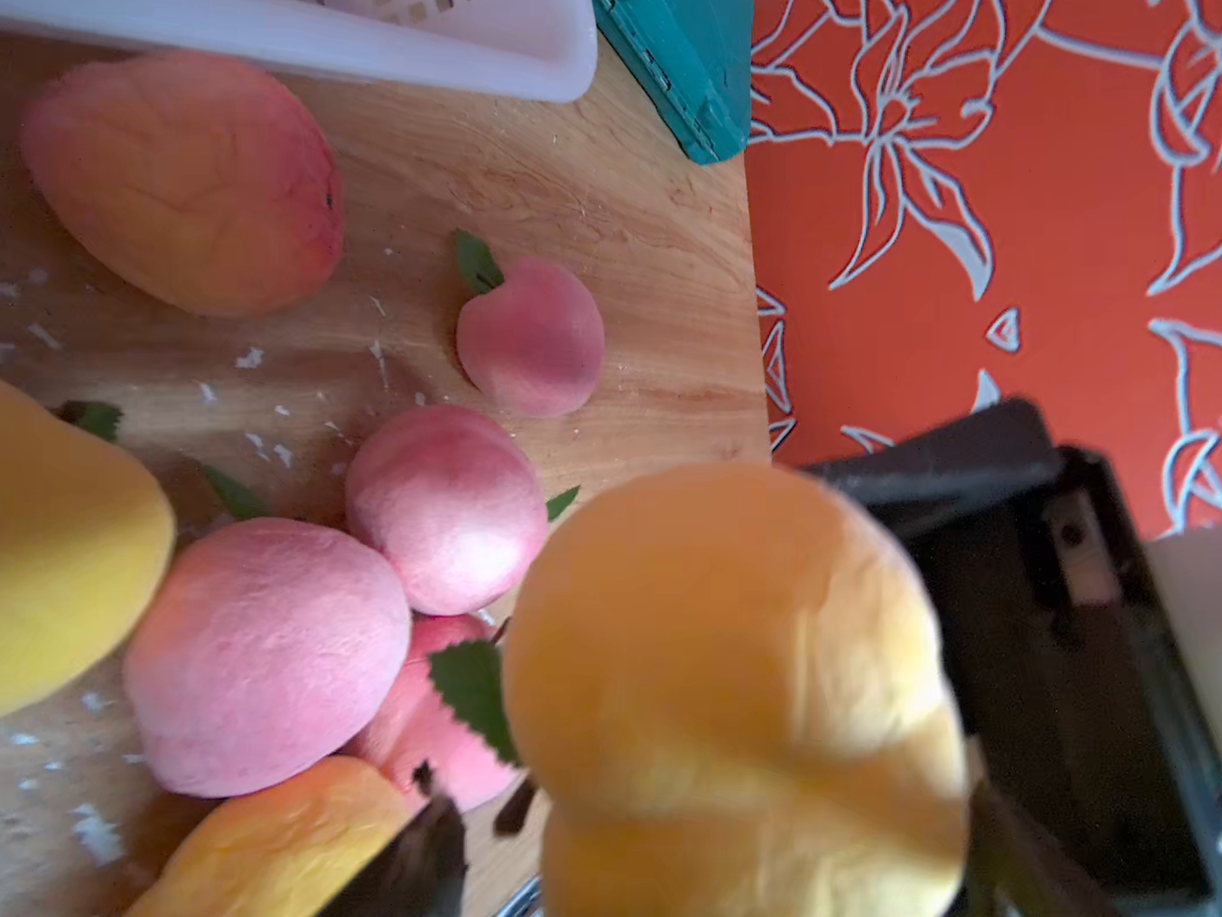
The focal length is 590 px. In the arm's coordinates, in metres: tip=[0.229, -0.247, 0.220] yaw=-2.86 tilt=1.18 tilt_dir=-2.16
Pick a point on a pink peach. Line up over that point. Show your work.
Pink peach: at (175, 152)
Going straight down, the gripper lands at: (691, 824)
Error right in the picture ≈ -0.032 m
Error up in the picture ≈ 0.145 m
Picture right, in the arm's axes = (cos(yaw), sin(yaw)) = (cos(-2.86), sin(-2.86)) = (-0.961, -0.278)
Picture up, in the arm's axes = (-sin(yaw), cos(yaw)) = (0.278, -0.961)
Move = error right × picture right + error up × picture up = -0.032 × (-0.961, -0.278) + 0.145 × (0.278, -0.961) = (0.071, -0.130) m
Target = tip + move = (0.229, -0.247) + (0.071, -0.130) = (0.300, -0.377) m
Distance to move = √(0.071² + (-0.130)²) = 0.148 m
Lined up before the move (within 0.02 m)? 0.148 ≥ 0.02, so no
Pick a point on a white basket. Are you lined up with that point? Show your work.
White basket: at (453, 47)
Going straight down, the gripper lands at: (691, 824)
Error right in the picture ≈ 0.014 m (measured in the arm's xy plane; from this camera angle, the point appears left of the landing spot)
Error up in the picture ≈ 0.194 m
Picture right, in the arm's axes = (cos(yaw), sin(yaw)) = (cos(-2.86), sin(-2.86)) = (-0.961, -0.278)
Picture up, in the arm's axes = (-sin(yaw), cos(yaw)) = (0.278, -0.961)
Move = error right × picture right + error up × picture up = 0.014 × (-0.961, -0.278) + 0.194 × (0.278, -0.961) = (0.040, -0.190) m
Target = tip + move = (0.229, -0.247) + (0.040, -0.190) = (0.269, -0.437) m
Distance to move = √(0.040² + (-0.190)²) = 0.194 m
Lined up (within 0.02 m)? 0.194 ≥ 0.02, so no
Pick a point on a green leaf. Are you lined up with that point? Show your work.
Green leaf: at (477, 264)
Going straight down, the gripper lands at: (691, 824)
Error right in the picture ≈ 0.102 m (measured in the arm's xy plane; from this camera angle, the point appears left of the landing spot)
Error up in the picture ≈ 0.193 m
Picture right, in the arm's axes = (cos(yaw), sin(yaw)) = (cos(-2.86), sin(-2.86)) = (-0.961, -0.278)
Picture up, in the arm's axes = (-sin(yaw), cos(yaw)) = (0.278, -0.961)
Move = error right × picture right + error up × picture up = 0.102 × (-0.961, -0.278) + 0.193 × (0.278, -0.961) = (-0.044, -0.214) m
Target = tip + move = (0.229, -0.247) + (-0.044, -0.214) = (0.185, -0.461) m
Distance to move = √((-0.044)² + (-0.214)²) = 0.218 m
Lined up (within 0.02 m)? 0.218 ≥ 0.02, so no
